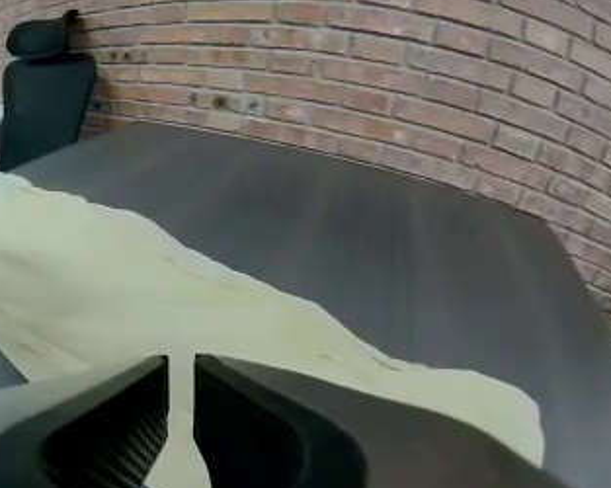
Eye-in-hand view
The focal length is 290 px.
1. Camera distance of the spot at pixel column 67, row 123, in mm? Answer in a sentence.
The spot at pixel column 67, row 123 lies at roughly 651 mm from the camera.
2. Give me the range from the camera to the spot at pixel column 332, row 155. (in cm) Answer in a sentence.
The estimated depth of the spot at pixel column 332, row 155 from the camera is 76.3 cm.
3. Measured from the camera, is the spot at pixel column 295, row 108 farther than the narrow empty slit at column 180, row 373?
Yes
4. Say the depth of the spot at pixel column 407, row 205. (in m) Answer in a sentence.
The distance from the camera to the spot at pixel column 407, row 205 is 0.612 m.
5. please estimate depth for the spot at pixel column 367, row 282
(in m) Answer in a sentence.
The z-distance from the camera to the spot at pixel column 367, row 282 is 0.406 m.
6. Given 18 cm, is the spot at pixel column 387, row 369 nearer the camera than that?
No
